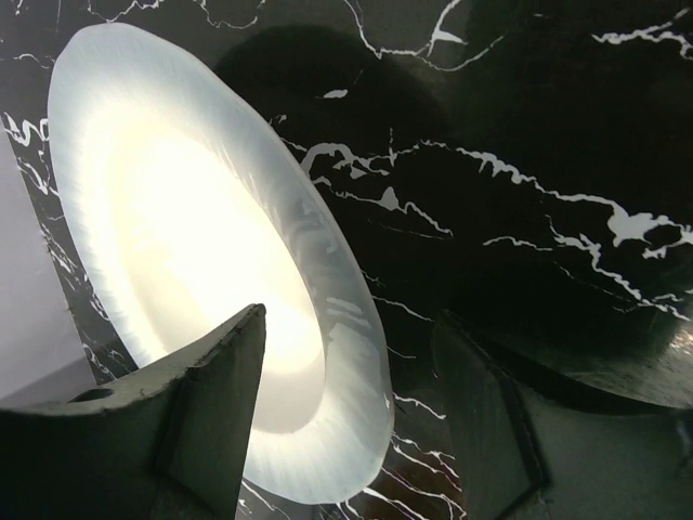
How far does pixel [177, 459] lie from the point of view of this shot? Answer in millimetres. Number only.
76
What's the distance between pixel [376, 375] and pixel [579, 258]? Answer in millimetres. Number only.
65
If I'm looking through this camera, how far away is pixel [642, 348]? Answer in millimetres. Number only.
113
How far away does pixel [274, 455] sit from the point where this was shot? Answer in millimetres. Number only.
199
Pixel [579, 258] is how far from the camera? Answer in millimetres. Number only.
114
